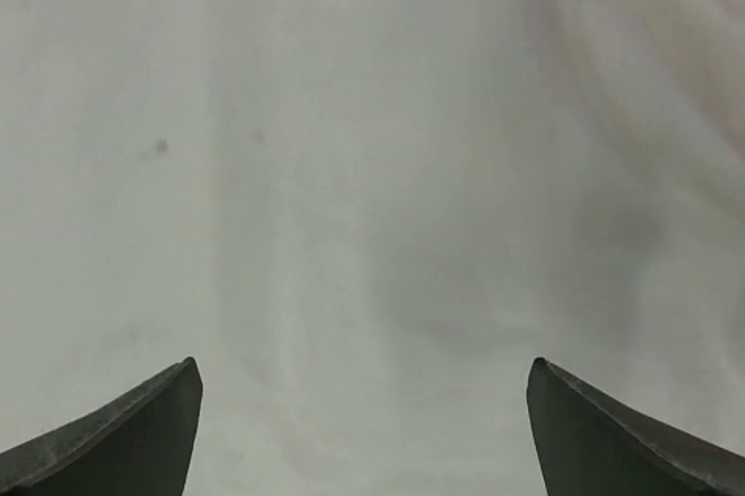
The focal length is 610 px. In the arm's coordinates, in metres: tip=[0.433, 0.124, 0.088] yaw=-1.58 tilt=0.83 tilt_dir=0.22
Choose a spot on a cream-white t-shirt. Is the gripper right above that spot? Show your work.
Cream-white t-shirt: at (343, 154)
Spot straight below the gripper: (412, 340)
Offset right in the image ~ -0.025 m
Offset up in the image ~ 0.067 m
Image right, in the arm's axes = (cos(yaw), sin(yaw)) = (cos(-1.58), sin(-1.58)) = (-0.009, -1.000)
Image up, in the arm's axes = (-sin(yaw), cos(yaw)) = (1.000, -0.009)
Move = offset right * image right + offset up * image up = -0.025 * (-0.009, -1.000) + 0.067 * (1.000, -0.009) = (0.067, 0.024) m
New position = tip + move = (0.433, 0.124) + (0.067, 0.024) = (0.500, 0.148) m
Length of the move = sqrt(0.067**2 + 0.024**2) = 0.071 m
Lined up (within 0.02 m)? 0.071 >= 0.02, so no
